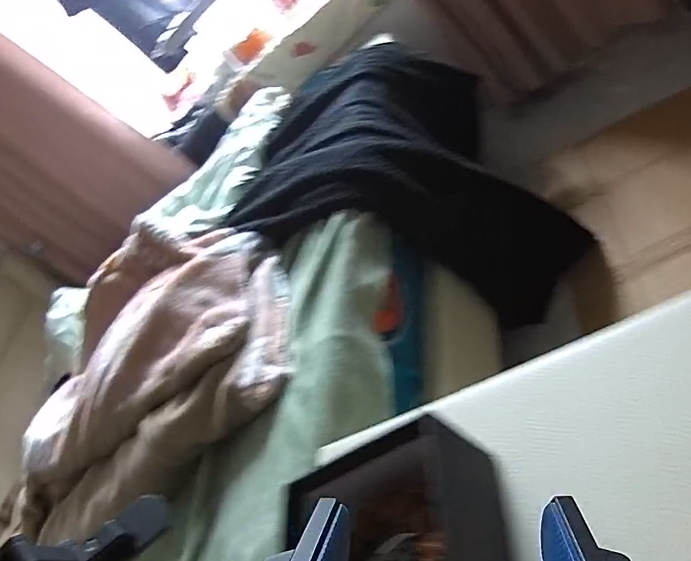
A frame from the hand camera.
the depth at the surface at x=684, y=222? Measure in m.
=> 0.73 m
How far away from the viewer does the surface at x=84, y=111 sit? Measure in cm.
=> 160 cm
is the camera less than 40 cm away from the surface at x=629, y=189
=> No
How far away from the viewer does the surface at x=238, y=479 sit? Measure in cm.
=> 42 cm
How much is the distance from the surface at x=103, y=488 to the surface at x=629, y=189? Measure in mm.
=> 1041 mm
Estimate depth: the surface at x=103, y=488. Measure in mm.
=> 530 mm
